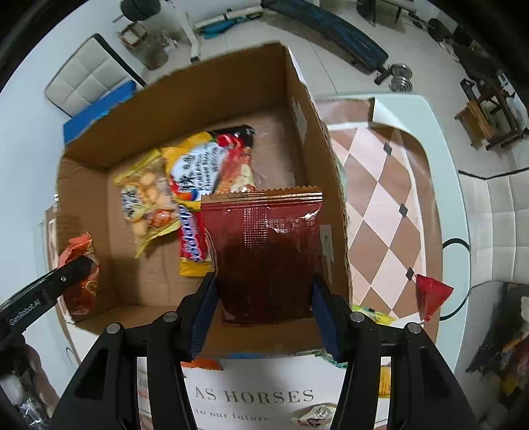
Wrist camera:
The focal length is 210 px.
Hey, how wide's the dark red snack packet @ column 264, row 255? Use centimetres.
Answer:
Around 5 centimetres
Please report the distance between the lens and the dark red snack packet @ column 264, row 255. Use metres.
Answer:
Around 0.10 metres
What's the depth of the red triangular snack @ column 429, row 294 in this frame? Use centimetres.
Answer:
Around 19 centimetres
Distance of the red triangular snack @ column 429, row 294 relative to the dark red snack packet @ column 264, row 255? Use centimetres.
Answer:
Around 25 centimetres
